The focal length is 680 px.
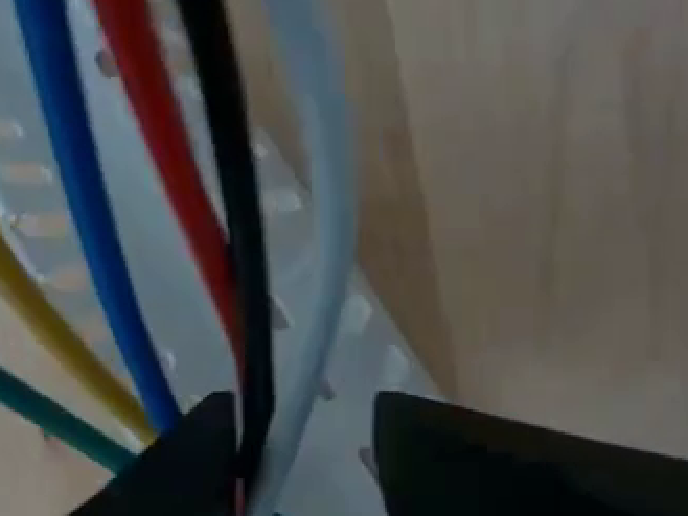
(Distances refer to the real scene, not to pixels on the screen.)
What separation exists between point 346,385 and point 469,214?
0.050 m

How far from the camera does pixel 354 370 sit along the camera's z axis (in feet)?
0.541

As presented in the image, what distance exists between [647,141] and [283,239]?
0.080m

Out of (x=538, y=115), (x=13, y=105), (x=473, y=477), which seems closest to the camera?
(x=473, y=477)

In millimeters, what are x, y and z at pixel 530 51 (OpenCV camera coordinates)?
(39, -44, 154)

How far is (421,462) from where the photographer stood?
0.087 m

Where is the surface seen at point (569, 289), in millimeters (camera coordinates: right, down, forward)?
(49, 7, 158)

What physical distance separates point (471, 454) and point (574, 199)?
0.300 ft

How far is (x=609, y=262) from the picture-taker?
15.6 cm

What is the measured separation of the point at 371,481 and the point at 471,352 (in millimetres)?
41

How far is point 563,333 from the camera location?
0.160 metres

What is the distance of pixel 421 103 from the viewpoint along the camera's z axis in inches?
6.29

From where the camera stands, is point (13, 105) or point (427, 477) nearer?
point (427, 477)

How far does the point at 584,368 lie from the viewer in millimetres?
160

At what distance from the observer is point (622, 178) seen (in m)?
0.153

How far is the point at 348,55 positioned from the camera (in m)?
0.162
